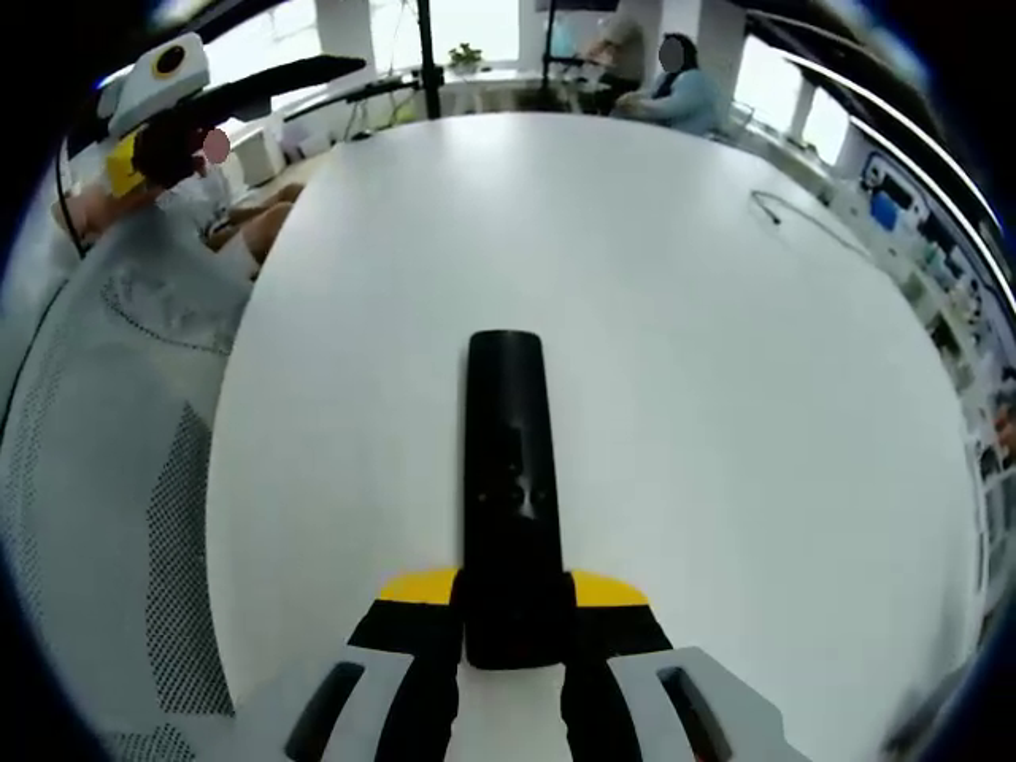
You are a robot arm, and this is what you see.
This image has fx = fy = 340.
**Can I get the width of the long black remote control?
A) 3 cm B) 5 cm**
A

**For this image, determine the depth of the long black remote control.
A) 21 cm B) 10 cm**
B

